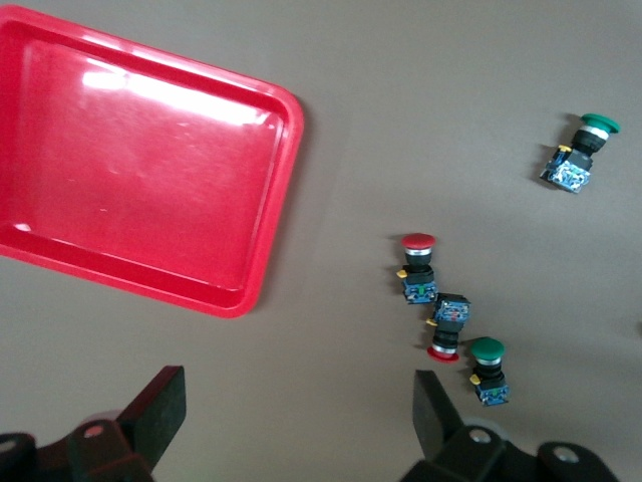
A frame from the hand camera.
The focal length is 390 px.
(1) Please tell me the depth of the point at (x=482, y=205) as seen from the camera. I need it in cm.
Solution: 44.7 centimeters.
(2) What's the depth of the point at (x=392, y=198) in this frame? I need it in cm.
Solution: 44.7 centimeters.
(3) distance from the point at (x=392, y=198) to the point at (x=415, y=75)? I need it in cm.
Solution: 13.3 centimeters.
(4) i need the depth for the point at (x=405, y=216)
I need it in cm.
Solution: 45.2 centimeters.
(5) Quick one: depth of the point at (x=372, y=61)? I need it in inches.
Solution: 16.2 inches.
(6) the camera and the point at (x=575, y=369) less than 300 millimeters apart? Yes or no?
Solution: No.
